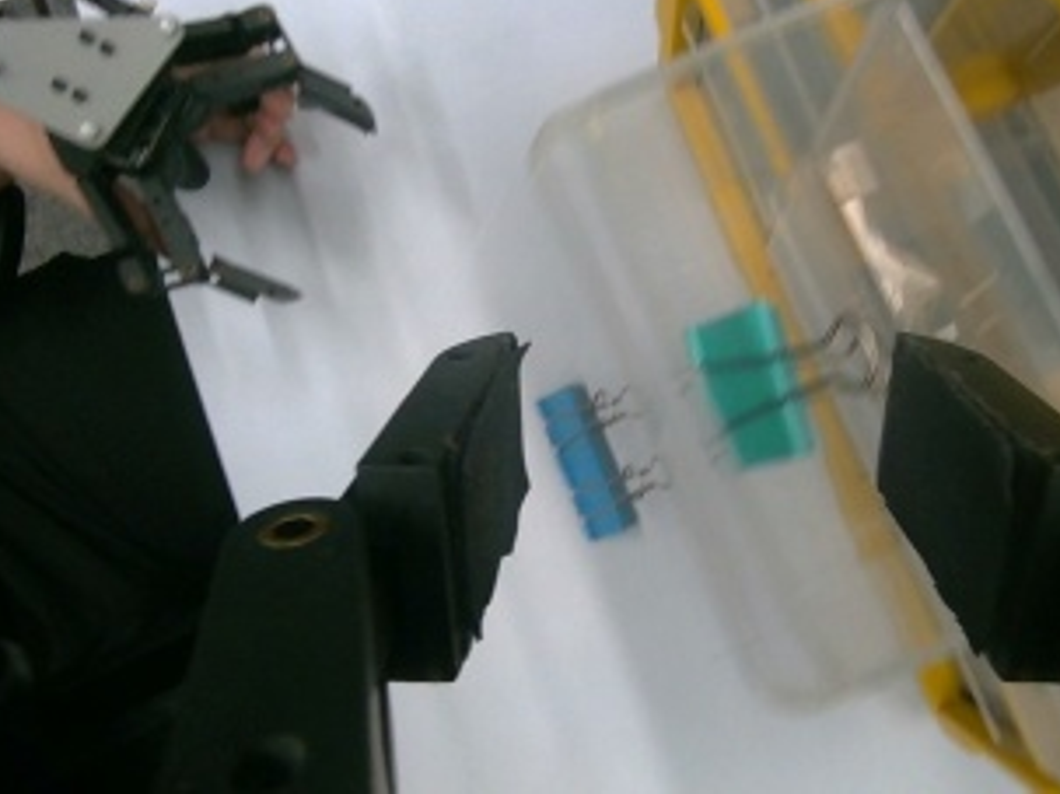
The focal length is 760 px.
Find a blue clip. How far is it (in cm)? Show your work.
Location: (568, 410)
Edge pixels: (559, 388), (615, 531)
Apparent span = sqrt((615 - 559)^2 + (531 - 388)^2) = 154 px
Actual span ≈ 8.2 cm
Depth = focal length * actual span / apparent span = 760 * 8.2 / 154 = 40.5 cm
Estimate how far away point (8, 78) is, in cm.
28.9
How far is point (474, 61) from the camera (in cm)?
45.4
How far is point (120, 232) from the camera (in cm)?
33.6
